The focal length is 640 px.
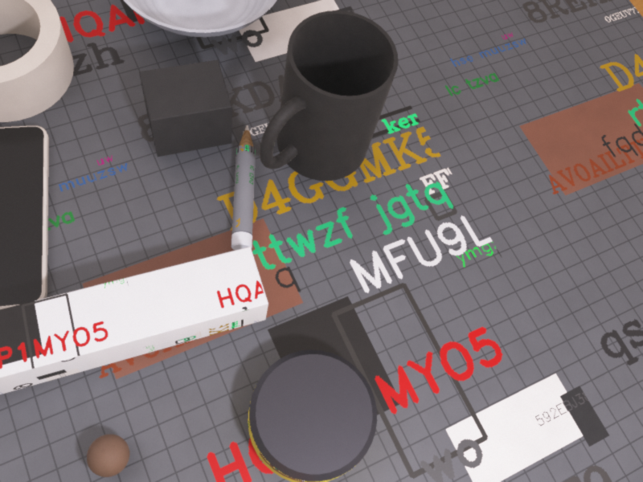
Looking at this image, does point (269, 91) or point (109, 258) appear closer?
point (109, 258)

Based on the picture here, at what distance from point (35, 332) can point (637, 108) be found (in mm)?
554

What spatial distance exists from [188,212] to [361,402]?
0.200 metres

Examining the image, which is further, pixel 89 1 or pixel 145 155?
pixel 89 1

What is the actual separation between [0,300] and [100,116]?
170mm

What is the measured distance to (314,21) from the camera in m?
0.460

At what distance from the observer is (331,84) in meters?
0.535

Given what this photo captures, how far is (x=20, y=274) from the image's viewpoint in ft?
1.503

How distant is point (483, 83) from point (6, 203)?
42.0 cm

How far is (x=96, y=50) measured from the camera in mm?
556

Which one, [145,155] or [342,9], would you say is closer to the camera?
[145,155]

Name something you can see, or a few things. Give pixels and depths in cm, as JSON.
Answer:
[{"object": "can", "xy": [312, 417], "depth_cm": 41.8}, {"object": "marker", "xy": [243, 194], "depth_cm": 50.0}, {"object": "mug", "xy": [321, 116], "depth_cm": 45.2}, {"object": "ball", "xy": [108, 455], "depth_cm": 40.1}]

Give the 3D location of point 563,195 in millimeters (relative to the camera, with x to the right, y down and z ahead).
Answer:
(210, -39, 558)

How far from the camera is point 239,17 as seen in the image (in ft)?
1.913

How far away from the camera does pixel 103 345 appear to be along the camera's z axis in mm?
415

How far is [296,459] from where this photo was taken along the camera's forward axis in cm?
40.6

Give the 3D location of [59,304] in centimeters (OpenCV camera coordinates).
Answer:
(-17.3, 4.2, 42.2)

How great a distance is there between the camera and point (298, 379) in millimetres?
427
